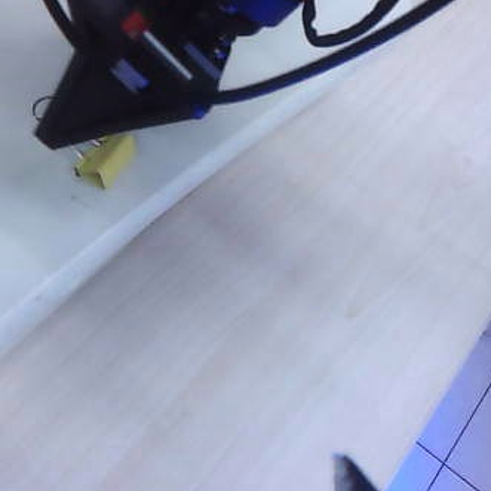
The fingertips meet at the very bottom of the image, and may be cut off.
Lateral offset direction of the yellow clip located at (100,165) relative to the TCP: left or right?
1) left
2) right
1
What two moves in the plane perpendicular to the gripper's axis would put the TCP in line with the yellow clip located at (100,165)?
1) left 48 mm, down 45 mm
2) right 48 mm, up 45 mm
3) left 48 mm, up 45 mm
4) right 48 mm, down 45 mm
1
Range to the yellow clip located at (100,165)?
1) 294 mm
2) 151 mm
1
